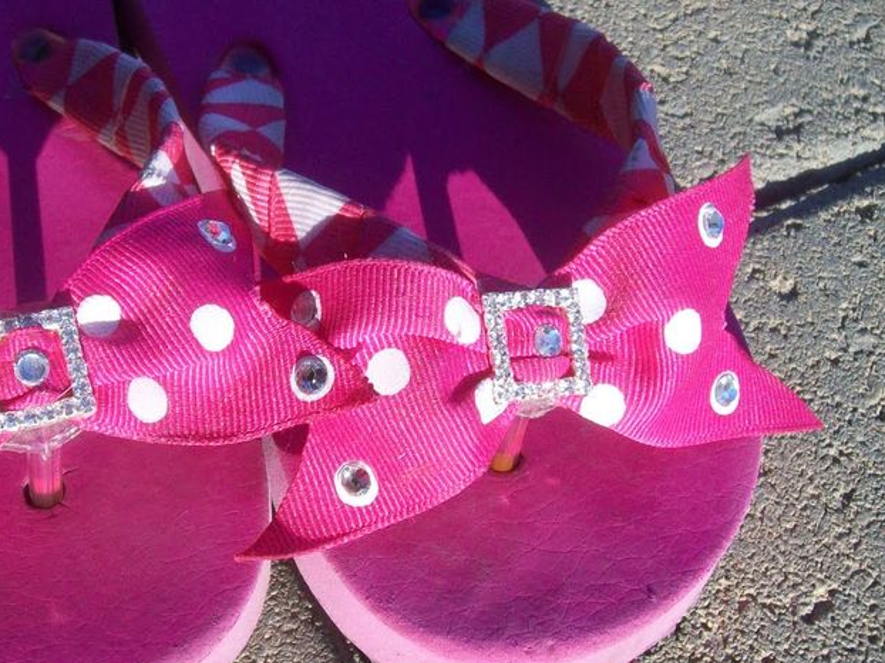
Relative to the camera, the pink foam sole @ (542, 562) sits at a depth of 35.4 cm.
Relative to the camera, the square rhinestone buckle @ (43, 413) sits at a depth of 32.4 cm.
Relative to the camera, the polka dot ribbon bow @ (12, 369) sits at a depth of 32.5 cm.
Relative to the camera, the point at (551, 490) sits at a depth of 36.2 cm.
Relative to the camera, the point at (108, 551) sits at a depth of 35.1 cm.
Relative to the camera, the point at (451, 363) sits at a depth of 34.5 cm.
